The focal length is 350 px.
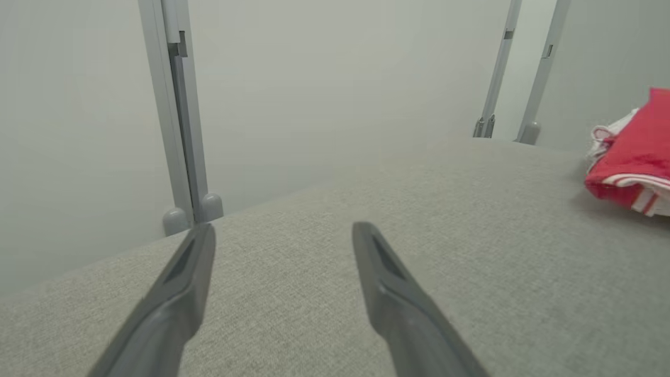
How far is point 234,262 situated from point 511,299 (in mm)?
177

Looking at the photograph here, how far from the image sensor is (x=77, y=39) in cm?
38.0

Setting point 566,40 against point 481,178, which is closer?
point 481,178

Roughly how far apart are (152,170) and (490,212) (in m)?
0.446

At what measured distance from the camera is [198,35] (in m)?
0.494

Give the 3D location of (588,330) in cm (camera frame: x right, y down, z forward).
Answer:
(14.0, 7.9, 20.0)

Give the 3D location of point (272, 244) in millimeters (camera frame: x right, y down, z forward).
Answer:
(-46, 42, 255)

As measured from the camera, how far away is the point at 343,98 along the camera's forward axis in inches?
29.29

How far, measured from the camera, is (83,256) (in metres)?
0.450

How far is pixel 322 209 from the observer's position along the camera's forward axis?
1.030 ft

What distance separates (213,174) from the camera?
1.916ft

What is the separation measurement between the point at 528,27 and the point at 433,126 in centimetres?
38.8

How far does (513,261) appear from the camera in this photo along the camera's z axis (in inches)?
10.03

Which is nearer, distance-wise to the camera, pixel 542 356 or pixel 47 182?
pixel 542 356

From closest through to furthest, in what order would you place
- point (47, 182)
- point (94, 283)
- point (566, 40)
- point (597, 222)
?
point (94, 283) < point (597, 222) < point (47, 182) < point (566, 40)

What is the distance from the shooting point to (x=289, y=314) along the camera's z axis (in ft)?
0.623

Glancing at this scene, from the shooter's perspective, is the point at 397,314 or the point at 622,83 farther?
the point at 622,83

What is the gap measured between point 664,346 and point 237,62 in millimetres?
567

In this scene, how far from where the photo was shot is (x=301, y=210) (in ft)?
1.018

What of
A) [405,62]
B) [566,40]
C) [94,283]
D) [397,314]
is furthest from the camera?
[566,40]

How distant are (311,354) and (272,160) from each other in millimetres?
530

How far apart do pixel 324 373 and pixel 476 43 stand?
1.075 m

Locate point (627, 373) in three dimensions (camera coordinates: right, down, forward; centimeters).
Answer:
(14.3, 9.1, 17.5)
